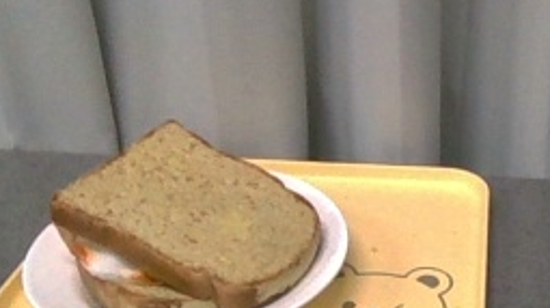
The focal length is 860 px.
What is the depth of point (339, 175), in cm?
70.4
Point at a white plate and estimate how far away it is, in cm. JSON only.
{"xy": [57, 294], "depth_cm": 52.6}
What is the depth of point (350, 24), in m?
0.660
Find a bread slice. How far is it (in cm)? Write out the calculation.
Position in the image: (186, 212)
Endpoints: (99, 168), (303, 270)
Apparent size = √((303 − 99)² + (270 − 168)²) = 228 px
Physical size ≈ 14.1 cm
Distance from the camera = focal length × physical size ÷ apparent size = 860 × 14.1 ÷ 228 = 53.2 cm
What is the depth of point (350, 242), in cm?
62.5
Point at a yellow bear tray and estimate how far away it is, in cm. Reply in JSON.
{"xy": [406, 298], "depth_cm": 56.1}
